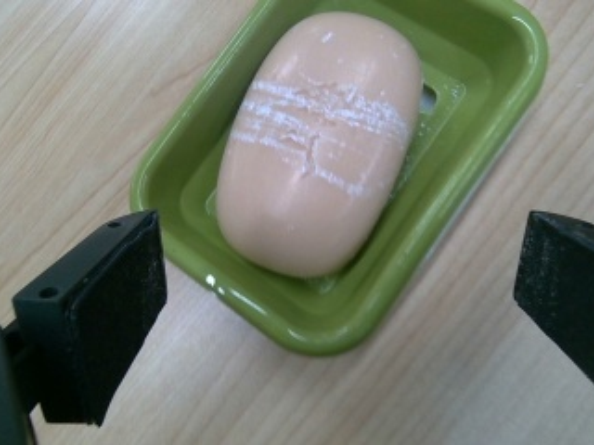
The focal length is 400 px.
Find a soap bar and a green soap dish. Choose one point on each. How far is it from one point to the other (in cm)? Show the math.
Soap bar: at (322, 132), depth ≈ 12.9 cm
Green soap dish: at (477, 38), depth ≈ 14.1 cm
Offset in the image plane ≈ 6.6 cm
Depth offset = 14.1 − 12.9 = 1.2 cm
Total distance = √(offset in the image plane² + depth offset²) = √(6.6² + 1.2²) = 6.7 cm
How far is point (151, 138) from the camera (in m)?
0.176
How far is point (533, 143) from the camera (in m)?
0.153
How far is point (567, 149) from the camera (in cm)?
15.1
